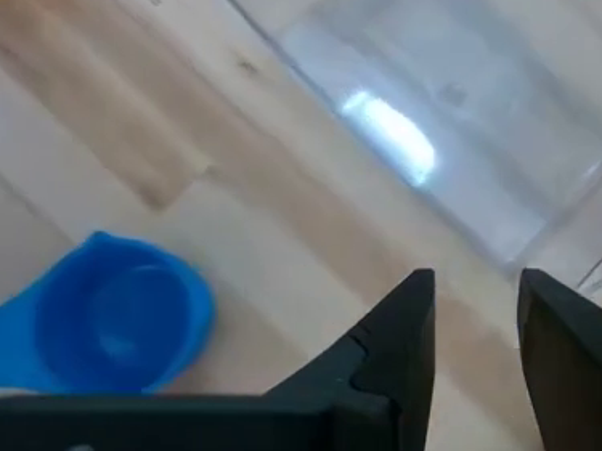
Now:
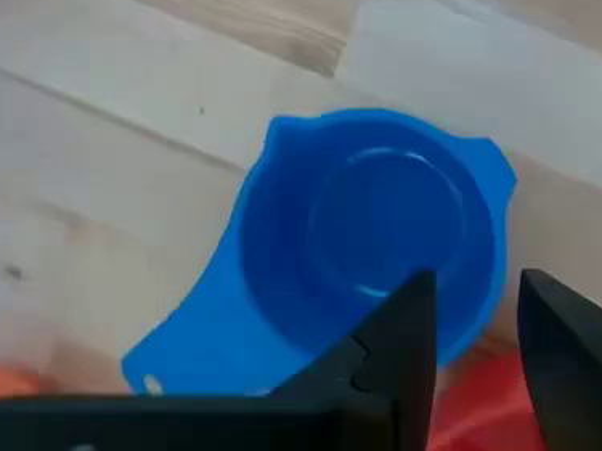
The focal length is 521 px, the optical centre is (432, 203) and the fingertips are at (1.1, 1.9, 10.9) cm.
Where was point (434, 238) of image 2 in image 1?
[160, 326]
